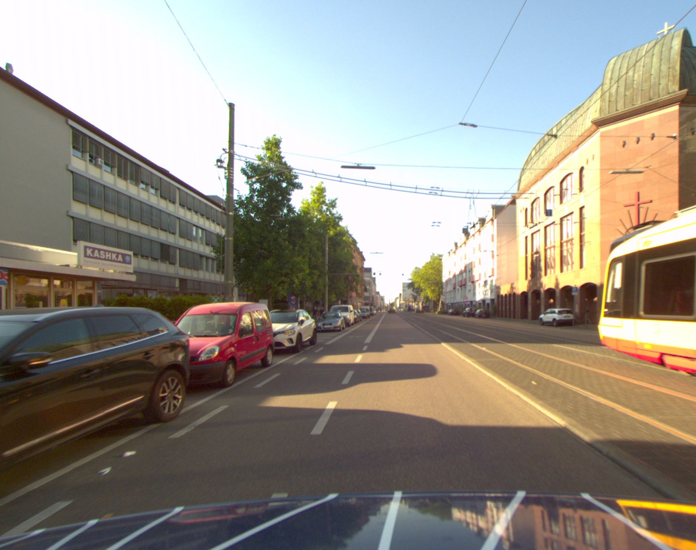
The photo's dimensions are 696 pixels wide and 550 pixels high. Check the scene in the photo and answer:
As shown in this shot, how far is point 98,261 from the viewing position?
1742 centimetres

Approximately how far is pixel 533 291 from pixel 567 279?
856cm

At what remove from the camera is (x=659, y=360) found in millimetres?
6729

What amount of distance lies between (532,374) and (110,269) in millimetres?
18094

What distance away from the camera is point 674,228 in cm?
654

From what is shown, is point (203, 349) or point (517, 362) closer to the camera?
point (203, 349)

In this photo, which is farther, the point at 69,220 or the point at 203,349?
the point at 69,220

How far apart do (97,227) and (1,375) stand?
110 ft

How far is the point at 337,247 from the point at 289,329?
1344 inches

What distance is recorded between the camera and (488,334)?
60.3 ft

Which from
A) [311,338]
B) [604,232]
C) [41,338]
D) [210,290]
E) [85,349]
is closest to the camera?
[41,338]

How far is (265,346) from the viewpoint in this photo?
10075mm

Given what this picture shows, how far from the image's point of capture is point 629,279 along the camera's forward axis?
8176 millimetres

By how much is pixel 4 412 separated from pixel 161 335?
2433 mm

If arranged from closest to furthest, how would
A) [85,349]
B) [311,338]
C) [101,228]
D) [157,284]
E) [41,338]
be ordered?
[41,338]
[85,349]
[311,338]
[101,228]
[157,284]

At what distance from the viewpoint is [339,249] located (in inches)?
1857

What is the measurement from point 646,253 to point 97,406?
1013 centimetres

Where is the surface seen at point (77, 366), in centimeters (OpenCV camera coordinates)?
(-290, 104, 439)

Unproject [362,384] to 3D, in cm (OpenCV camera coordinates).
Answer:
(37, 243, 792)

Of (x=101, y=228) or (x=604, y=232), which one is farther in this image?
(x=101, y=228)

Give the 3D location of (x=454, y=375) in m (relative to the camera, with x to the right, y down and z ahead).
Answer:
(2.51, 2.33, 8.00)

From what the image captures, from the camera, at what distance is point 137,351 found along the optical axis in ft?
16.9

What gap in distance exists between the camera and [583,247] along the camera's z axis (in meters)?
29.8
